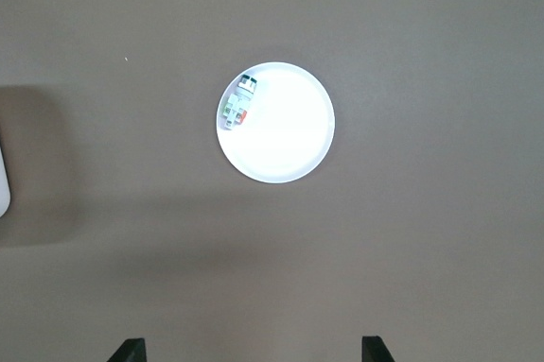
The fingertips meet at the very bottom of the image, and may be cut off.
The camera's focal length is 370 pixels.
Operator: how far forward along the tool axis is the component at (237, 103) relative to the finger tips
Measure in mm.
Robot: 404 millimeters
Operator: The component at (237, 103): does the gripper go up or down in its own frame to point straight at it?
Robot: up
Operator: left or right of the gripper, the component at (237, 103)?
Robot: left
